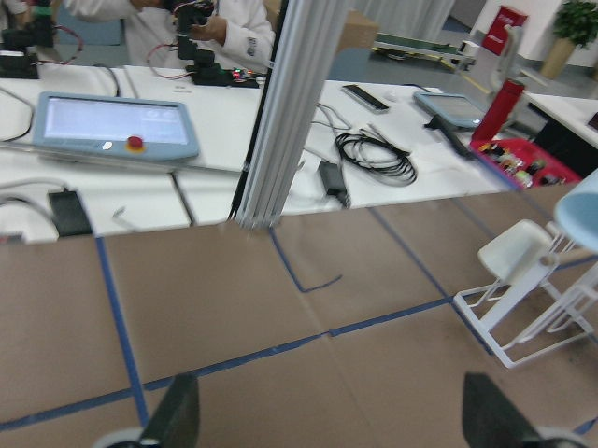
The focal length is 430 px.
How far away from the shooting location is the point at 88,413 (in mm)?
434

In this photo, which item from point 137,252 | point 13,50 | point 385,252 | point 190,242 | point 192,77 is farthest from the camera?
point 192,77

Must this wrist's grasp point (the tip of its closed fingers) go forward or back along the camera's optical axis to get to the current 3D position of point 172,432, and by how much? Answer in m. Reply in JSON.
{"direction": "back", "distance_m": 0.045}

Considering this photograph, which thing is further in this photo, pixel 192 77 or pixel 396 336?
pixel 192 77

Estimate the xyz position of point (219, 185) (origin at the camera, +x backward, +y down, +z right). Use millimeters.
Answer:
(-869, -82, -165)

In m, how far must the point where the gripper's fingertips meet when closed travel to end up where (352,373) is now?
0.422

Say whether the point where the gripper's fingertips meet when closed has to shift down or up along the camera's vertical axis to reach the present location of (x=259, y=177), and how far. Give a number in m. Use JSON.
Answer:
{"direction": "up", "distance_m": 0.126}

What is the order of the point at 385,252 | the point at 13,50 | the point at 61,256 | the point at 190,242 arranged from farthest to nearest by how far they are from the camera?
the point at 13,50 → the point at 385,252 → the point at 190,242 → the point at 61,256

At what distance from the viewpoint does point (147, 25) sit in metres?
1.256

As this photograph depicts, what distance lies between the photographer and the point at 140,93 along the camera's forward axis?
104.8 centimetres

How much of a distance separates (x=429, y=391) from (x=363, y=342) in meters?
0.106

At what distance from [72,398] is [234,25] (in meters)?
1.269

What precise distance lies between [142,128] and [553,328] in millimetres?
854

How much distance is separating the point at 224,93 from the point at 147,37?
328 mm

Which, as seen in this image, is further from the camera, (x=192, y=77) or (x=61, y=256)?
(x=192, y=77)

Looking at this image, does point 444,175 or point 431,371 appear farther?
point 444,175

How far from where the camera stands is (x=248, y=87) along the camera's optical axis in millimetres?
1241

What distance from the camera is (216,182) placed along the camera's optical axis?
0.875 meters

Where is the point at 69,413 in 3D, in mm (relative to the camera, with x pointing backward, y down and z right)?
(-429, 186, -230)

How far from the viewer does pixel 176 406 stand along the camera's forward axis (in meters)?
0.122

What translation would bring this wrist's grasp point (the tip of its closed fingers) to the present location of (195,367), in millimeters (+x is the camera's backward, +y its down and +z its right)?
(-342, 107, -135)

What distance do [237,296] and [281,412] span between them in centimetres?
16.5

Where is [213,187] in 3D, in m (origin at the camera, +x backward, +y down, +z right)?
(-0.859, -0.077, -0.174)

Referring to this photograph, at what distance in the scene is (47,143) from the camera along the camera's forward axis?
30.11 inches

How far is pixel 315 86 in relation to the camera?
545 mm

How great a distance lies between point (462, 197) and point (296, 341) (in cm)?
59.1

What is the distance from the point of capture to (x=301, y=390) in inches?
20.46
